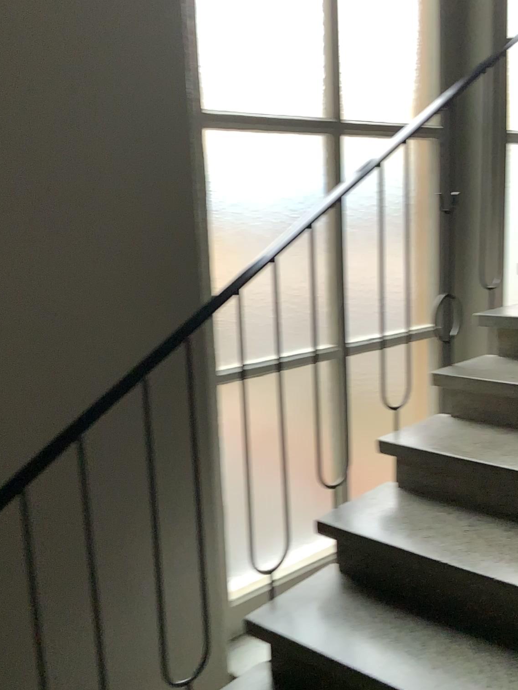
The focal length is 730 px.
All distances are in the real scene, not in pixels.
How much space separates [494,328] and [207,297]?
122 cm

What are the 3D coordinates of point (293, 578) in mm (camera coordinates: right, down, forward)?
(129, 867, 2706)

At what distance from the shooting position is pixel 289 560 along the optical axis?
273cm

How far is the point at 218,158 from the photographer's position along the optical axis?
2.41 metres

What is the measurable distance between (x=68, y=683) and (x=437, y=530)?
3.52 feet

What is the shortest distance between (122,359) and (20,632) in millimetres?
736

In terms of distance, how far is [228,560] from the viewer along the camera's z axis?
2.45 meters

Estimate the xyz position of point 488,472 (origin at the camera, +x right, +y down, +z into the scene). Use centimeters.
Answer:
(64, 36, 204)

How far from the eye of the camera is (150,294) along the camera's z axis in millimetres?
1991

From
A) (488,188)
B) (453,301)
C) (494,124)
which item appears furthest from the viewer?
(453,301)

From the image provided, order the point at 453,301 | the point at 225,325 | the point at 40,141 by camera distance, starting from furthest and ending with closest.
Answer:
the point at 453,301
the point at 225,325
the point at 40,141

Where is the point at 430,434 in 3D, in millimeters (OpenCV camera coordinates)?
(552, 289, 2341)

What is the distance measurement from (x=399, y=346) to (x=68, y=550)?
189cm

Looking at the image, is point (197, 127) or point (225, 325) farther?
point (225, 325)

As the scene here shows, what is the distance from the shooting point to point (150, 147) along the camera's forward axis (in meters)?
1.94

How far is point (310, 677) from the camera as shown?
5.89 ft

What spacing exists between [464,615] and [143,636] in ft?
2.91

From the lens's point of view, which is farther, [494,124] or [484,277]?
[484,277]

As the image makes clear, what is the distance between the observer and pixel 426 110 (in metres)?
2.91

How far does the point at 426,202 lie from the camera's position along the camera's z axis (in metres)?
3.28

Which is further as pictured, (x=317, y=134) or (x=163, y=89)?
(x=317, y=134)

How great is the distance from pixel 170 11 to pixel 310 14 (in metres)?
0.85

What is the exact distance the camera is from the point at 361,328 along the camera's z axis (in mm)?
3054
